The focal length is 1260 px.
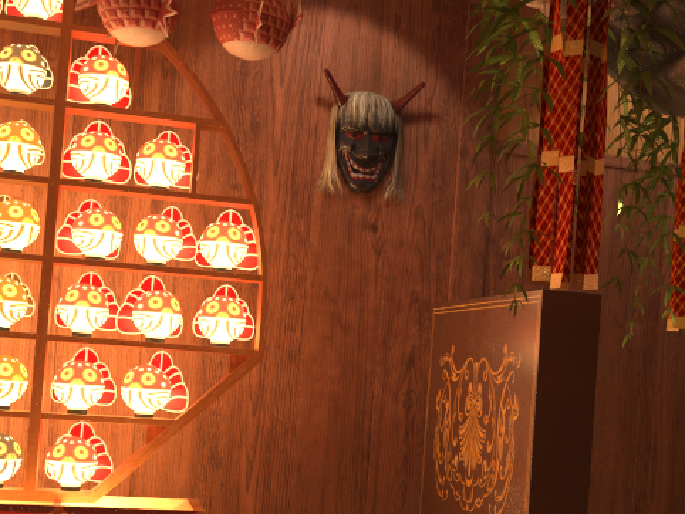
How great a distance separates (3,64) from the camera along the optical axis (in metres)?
3.69

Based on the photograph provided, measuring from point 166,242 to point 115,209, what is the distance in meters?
0.67

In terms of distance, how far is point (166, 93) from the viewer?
4.39 metres

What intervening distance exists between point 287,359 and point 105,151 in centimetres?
105

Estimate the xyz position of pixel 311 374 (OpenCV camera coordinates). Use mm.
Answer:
(-105, 408, 4394)

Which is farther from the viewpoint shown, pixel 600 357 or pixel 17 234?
pixel 600 357

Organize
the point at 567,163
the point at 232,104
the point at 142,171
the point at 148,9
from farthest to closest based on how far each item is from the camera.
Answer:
the point at 232,104 → the point at 142,171 → the point at 148,9 → the point at 567,163

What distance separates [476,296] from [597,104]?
159 cm

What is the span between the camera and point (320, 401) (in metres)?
4.39

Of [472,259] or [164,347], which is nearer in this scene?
[164,347]

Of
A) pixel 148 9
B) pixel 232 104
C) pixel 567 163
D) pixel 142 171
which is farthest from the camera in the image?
pixel 232 104

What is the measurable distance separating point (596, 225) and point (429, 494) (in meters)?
0.94

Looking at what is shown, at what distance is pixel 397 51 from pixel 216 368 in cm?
129

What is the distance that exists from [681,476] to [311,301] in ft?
5.07

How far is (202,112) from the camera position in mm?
4406

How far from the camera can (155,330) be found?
12.1ft

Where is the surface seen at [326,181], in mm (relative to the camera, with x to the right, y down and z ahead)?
(-52, -262, 4441)

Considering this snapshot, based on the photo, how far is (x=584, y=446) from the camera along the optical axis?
2829 mm

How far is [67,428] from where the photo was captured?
4240 millimetres

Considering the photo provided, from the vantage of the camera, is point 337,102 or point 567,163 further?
point 337,102

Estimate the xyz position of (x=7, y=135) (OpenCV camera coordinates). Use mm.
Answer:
(-917, -330, 3663)

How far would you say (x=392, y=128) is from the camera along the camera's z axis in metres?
4.44

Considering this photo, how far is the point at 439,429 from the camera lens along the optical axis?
3.44m
